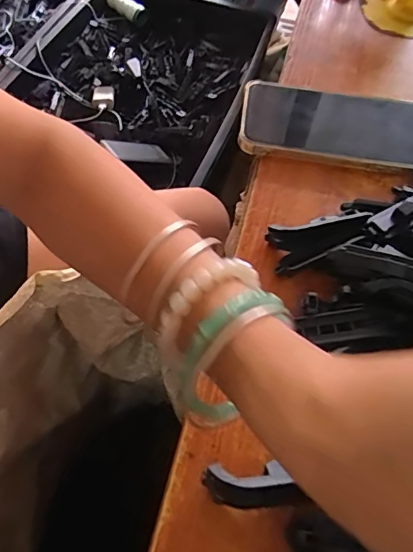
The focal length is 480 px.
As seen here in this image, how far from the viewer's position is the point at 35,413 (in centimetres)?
38.8

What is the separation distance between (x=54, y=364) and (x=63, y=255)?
0.592 ft

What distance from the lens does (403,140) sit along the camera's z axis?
397mm

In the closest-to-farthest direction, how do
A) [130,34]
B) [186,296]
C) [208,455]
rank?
[186,296] < [208,455] < [130,34]

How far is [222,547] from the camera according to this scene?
26.3 cm

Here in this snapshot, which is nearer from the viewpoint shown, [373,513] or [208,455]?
[373,513]

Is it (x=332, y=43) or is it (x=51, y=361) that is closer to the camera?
(x=51, y=361)

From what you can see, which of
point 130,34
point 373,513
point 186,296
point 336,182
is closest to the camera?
point 373,513

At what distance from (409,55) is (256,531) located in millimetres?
441

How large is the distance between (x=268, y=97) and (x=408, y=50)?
180 mm

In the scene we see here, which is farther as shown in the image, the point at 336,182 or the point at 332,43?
the point at 332,43

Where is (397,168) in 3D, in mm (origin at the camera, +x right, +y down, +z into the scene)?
(147, -86, 386)

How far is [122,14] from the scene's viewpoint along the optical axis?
997mm

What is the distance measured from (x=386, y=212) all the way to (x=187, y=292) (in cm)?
18.8

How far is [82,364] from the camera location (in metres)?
0.451

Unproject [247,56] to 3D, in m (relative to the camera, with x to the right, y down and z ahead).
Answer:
(0.086, -0.457, 0.958)

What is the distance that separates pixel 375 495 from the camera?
0.147m

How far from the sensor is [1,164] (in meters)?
0.236

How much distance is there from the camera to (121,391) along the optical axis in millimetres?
717

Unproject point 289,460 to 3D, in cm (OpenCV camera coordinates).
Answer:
(2.5, 5.6, 17.1)

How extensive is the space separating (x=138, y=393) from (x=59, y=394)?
0.360 m

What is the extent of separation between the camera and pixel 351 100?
40.9 cm

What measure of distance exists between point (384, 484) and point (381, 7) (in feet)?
1.713
